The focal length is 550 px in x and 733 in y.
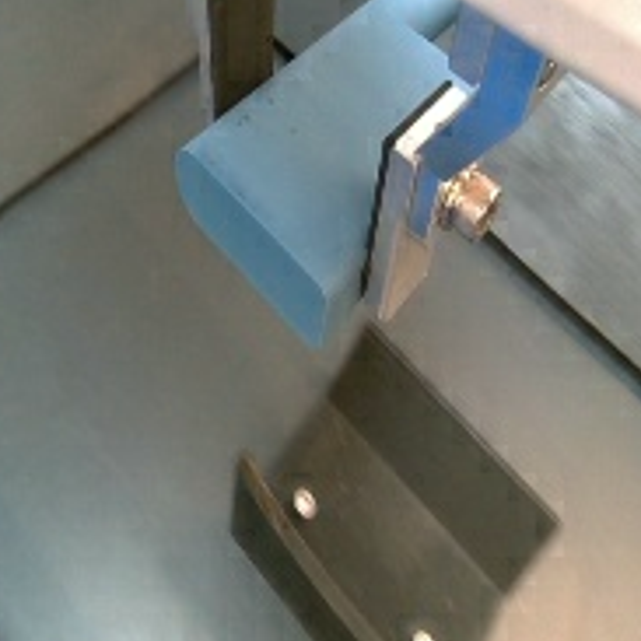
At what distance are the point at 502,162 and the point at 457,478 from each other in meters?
0.17

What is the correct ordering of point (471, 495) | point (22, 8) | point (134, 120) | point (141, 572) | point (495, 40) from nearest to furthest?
1. point (495, 40)
2. point (141, 572)
3. point (471, 495)
4. point (22, 8)
5. point (134, 120)

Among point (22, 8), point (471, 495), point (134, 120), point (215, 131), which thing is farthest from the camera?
point (134, 120)

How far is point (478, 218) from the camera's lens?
0.11 metres

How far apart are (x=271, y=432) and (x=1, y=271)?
17.7cm

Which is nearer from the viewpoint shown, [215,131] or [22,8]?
[215,131]

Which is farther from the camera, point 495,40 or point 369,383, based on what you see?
point 369,383

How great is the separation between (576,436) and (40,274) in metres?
0.33

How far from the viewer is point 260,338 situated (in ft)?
1.07

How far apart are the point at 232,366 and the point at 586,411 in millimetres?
214

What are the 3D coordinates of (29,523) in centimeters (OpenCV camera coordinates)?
(-14.4, 7.6, 26.1)

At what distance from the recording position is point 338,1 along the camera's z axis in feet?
1.33

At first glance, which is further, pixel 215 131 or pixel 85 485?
pixel 85 485

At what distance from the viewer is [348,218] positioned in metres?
0.14

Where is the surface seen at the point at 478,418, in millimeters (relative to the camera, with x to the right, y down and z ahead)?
(91, 43, 329)

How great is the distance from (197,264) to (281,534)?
160 millimetres

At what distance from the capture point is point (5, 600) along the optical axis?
9.65 inches

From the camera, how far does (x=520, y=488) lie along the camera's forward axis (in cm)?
27.5

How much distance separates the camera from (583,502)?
1.048 feet

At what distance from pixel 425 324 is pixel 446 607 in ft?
0.42

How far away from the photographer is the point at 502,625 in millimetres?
284

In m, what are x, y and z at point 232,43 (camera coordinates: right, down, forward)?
(-0.024, -0.056, 0.145)

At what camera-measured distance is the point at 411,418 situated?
293 millimetres
